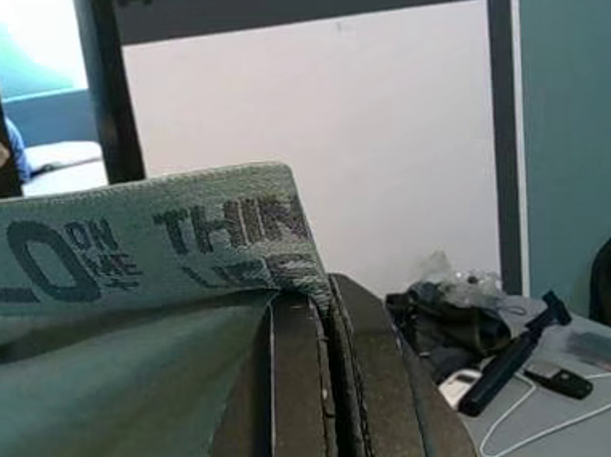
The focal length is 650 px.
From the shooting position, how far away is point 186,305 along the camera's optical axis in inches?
4.42

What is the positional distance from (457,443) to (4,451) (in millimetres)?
93

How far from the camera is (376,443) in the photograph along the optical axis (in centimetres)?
7.5

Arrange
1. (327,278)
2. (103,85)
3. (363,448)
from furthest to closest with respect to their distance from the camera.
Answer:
(103,85) → (327,278) → (363,448)

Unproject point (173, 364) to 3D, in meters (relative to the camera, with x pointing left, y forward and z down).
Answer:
(0.023, 0.114, 0.024)

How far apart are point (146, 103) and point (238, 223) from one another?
986mm

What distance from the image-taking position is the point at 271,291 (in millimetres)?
105

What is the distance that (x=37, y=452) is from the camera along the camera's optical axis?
124 mm

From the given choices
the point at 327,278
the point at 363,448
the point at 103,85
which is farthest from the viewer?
the point at 103,85

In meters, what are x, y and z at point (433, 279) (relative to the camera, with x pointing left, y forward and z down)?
(-0.226, 1.178, 0.090)

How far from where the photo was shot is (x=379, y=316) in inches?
3.76

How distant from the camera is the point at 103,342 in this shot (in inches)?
4.62

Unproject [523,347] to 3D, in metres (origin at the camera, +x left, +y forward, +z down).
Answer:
(-0.364, 1.124, 0.198)

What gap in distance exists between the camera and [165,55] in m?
1.033

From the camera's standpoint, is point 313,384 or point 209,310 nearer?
point 313,384

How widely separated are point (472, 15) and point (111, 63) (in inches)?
28.04

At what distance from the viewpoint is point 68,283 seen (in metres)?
0.114

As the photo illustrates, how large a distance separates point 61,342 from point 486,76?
1.313 m

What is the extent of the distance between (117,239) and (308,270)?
31 millimetres

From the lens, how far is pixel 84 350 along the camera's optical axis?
118 mm

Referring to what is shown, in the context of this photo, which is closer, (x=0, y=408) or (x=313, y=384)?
(x=313, y=384)

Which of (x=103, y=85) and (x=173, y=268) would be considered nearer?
(x=173, y=268)
